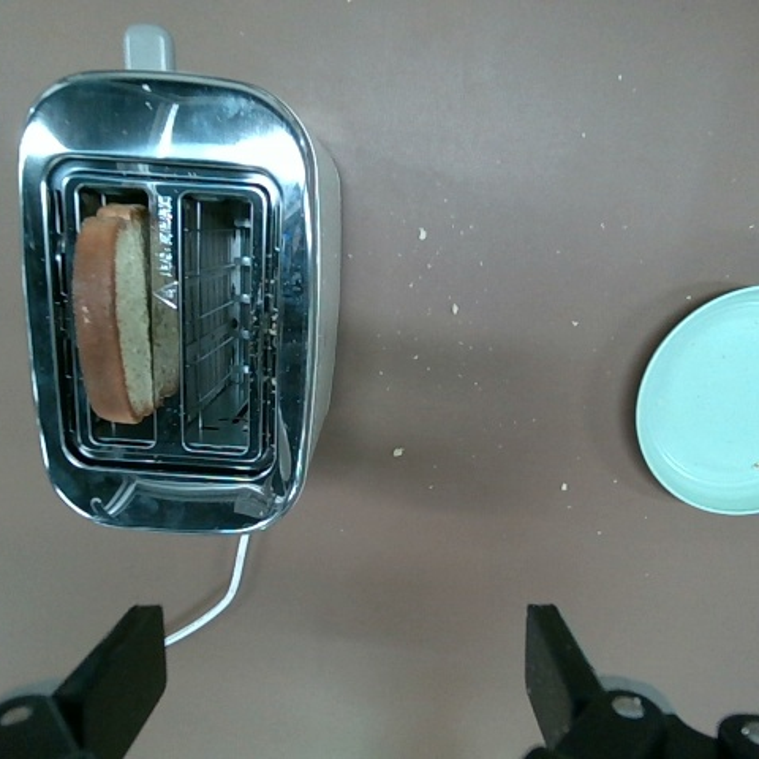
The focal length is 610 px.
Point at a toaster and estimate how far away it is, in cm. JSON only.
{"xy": [234, 182], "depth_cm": 30.3}
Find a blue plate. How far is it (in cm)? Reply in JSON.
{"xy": [758, 391], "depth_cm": 51.6}
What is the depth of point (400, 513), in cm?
55.0
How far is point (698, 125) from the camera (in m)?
0.47
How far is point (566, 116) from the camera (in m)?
0.46
